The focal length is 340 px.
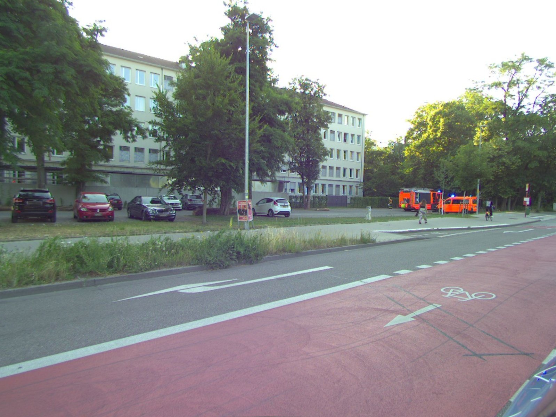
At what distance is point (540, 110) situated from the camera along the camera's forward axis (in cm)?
5228

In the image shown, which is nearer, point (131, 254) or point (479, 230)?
point (131, 254)

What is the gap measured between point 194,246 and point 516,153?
49.9 meters

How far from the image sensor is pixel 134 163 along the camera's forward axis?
4358 centimetres

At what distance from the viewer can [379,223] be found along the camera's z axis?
20.1 meters

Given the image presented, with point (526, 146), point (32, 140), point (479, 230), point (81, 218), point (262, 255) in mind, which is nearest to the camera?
point (262, 255)

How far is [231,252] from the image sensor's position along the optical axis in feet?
28.1

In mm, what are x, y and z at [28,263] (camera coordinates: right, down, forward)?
(-4612, 972, 6260)

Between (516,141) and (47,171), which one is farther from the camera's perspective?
(516,141)

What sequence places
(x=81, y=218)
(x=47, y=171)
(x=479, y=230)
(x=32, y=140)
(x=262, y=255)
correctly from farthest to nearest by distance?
(x=47, y=171) > (x=479, y=230) > (x=81, y=218) > (x=32, y=140) > (x=262, y=255)

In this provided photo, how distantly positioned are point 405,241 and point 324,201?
121 ft

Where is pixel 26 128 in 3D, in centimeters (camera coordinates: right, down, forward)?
(-1085, -331, 1452)

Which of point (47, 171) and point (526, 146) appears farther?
point (526, 146)

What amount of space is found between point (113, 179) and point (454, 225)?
30.1 meters

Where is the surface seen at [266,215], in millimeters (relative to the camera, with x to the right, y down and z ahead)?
(-861, 498, 25617)

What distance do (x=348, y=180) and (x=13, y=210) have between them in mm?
56868

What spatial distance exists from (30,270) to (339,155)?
6252 cm

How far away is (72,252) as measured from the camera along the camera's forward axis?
270 inches

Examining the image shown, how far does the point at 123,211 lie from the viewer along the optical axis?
2661 cm

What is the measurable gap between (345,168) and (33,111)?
58487mm

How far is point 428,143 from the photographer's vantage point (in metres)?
67.2

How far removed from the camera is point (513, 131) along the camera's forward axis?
45.9m

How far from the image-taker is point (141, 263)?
7153 millimetres
